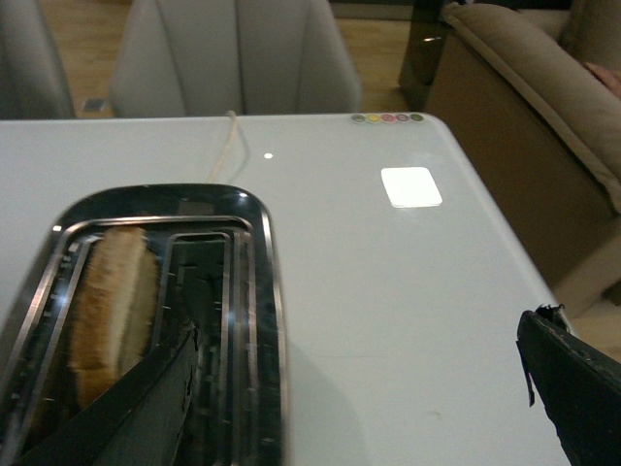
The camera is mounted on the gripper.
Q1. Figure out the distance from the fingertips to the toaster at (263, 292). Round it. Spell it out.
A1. Fourteen centimetres.

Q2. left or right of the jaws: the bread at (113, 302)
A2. Left.

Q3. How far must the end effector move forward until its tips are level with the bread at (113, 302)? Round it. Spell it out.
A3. Seven centimetres.

